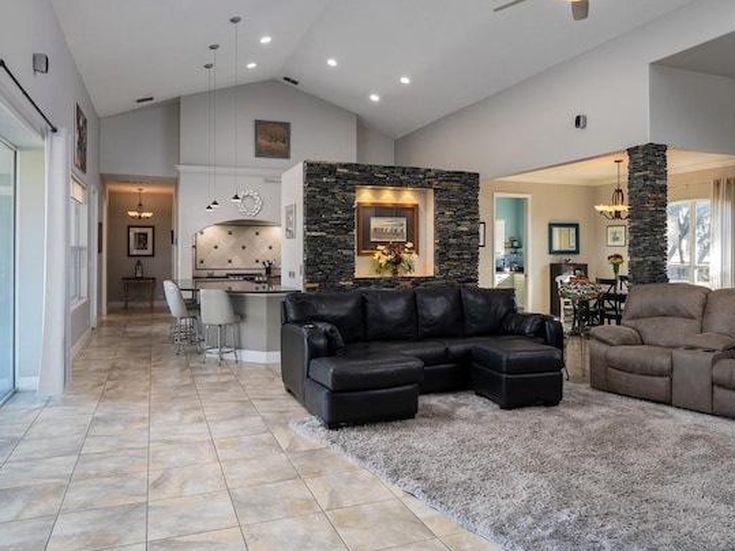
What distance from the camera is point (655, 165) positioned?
20.3 ft

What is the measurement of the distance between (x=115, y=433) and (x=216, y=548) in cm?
200

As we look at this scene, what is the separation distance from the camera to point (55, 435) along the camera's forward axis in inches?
156

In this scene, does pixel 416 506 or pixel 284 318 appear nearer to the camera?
pixel 416 506

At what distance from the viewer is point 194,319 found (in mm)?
8184

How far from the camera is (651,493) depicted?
2872 mm

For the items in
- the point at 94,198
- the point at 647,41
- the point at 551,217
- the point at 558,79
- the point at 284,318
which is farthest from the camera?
the point at 551,217

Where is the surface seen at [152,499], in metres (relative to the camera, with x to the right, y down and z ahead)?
(-1.08, 1.13, 2.89)

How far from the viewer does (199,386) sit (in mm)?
5498

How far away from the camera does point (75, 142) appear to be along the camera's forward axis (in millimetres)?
7389

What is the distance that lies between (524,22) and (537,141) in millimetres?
1637

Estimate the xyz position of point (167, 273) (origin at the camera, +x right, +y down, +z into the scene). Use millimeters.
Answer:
(-4883, -47, 14062)

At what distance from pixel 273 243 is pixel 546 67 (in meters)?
6.86

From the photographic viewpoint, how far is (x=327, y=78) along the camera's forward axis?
33.2ft

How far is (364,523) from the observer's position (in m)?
2.61

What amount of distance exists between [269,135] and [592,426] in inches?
343

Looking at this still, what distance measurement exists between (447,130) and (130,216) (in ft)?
26.4

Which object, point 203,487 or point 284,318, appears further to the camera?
point 284,318

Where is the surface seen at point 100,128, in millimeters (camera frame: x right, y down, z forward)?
(-4782, -2623, 10387)

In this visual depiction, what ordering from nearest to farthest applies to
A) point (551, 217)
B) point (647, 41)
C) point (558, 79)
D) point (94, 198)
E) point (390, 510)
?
point (390, 510) < point (647, 41) < point (558, 79) < point (94, 198) < point (551, 217)

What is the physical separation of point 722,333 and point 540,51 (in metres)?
4.20

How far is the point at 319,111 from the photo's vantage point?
11.3m

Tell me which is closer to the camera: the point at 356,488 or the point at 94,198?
the point at 356,488
